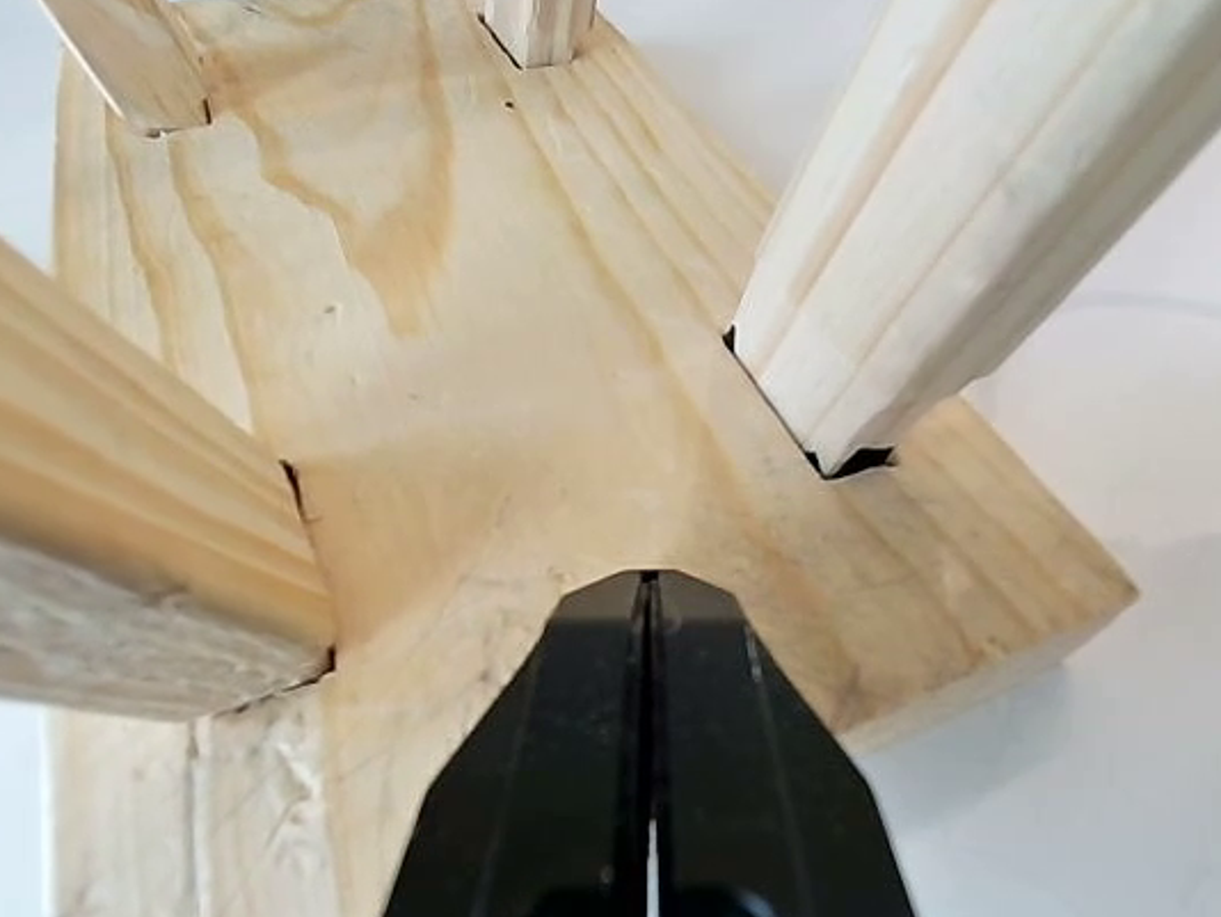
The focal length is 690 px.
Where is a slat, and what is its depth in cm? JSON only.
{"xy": [1034, 85], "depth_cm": 7.1}
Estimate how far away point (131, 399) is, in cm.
8.2
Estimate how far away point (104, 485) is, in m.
0.069
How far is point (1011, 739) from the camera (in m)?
0.114
